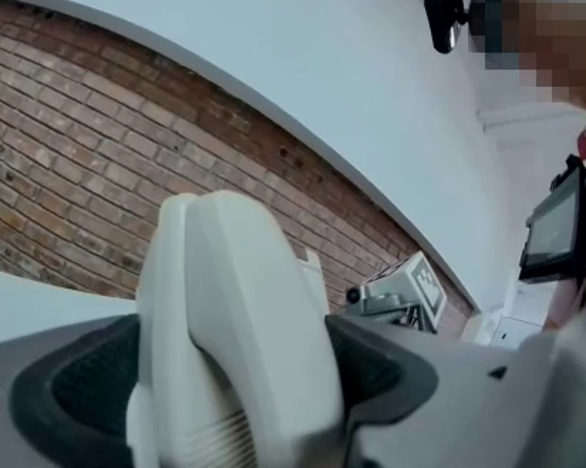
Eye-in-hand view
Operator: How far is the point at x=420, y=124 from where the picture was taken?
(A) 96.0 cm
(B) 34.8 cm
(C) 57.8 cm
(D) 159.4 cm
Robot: (A)
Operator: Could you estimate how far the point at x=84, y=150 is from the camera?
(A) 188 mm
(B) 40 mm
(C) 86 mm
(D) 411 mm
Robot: (D)
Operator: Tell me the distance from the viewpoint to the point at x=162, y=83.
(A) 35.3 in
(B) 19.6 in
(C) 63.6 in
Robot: (B)
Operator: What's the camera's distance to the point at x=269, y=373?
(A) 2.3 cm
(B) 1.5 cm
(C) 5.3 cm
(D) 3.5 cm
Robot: (C)
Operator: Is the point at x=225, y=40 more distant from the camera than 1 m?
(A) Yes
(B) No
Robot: (B)
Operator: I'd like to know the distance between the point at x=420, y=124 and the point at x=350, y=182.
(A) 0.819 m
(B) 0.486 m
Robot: (B)
